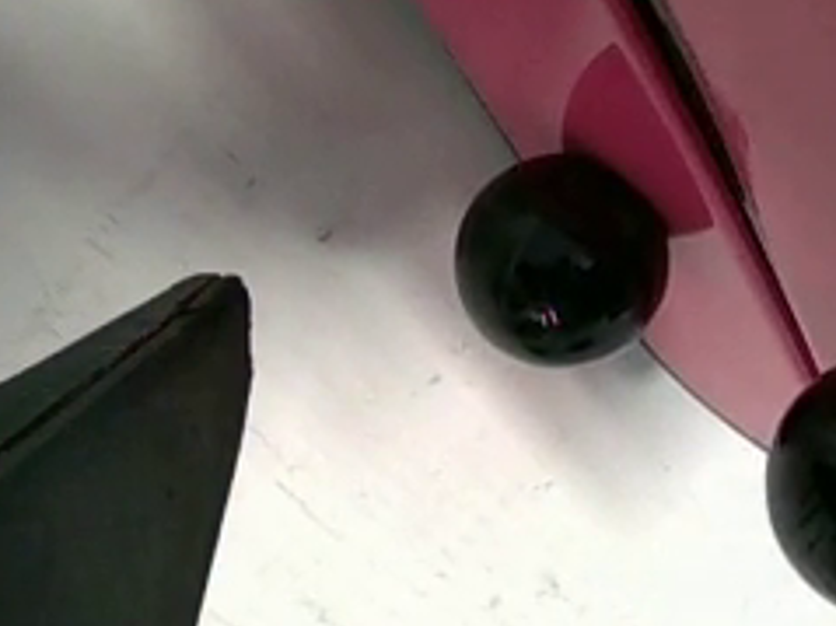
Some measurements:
Query: What's the actual width across the round black knob at 561,246 in centimeters? Answer in a sentence.
Result: The span of the round black knob at 561,246 from edge to edge is 2.9 cm.
Query: Along the viewing direction, how far away is the round black knob at 561,246 in centimeters? Answer in a sentence.
Result: Relative to the camera, the round black knob at 561,246 sits at a depth of 18.3 cm.
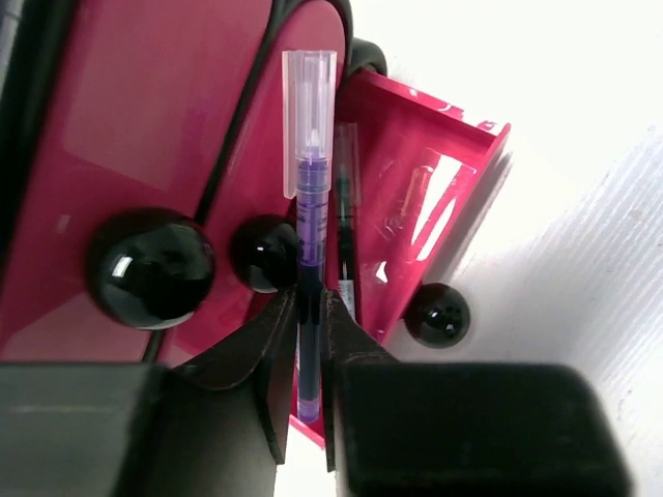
Query: What's the actual width across the black round knob at 150,256 in centimeters? Answer in a sentence.
Result: The span of the black round knob at 150,256 from edge to edge is 2.9 cm.
Query: Along the viewing direction, how far away is the purple pen at 309,71 in centimeters? Answer in a sentence.
Result: Relative to the camera, the purple pen at 309,71 sits at a depth of 11.2 cm.
